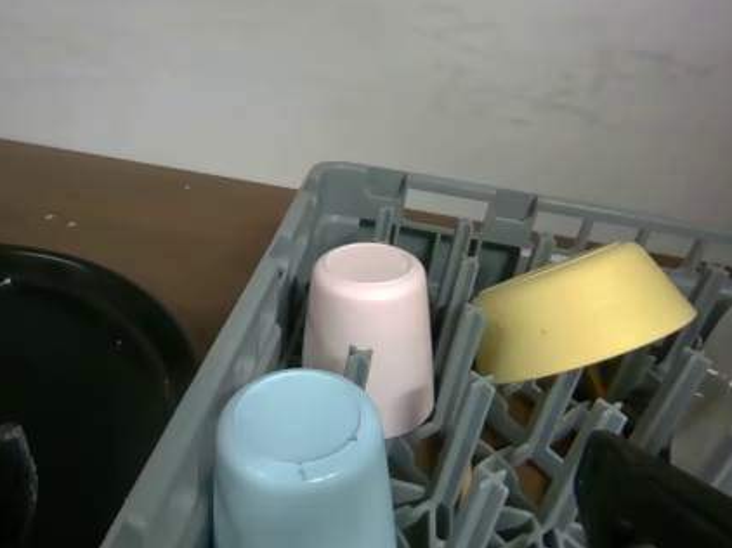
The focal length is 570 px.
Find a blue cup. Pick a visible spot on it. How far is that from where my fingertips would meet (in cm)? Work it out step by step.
Where the fingertips would meet: pixel (295, 456), depth ≈ 9.5 cm
Blue cup: pixel (302, 458), depth ≈ 17.8 cm
Ahead = object depth - fingertip depth = 17.8 - 9.5 = 8.3 cm
Right of the fingertips ≈ 0.2 cm
Down from the fingertips ≈ 3.1 cm
Total distance = √(ahead² + right² + down²) = √(8.3² + 0.2² + 3.1²) = 8.9 cm
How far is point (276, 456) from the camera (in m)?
0.179
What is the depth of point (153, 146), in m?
0.660
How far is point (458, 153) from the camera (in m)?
0.590
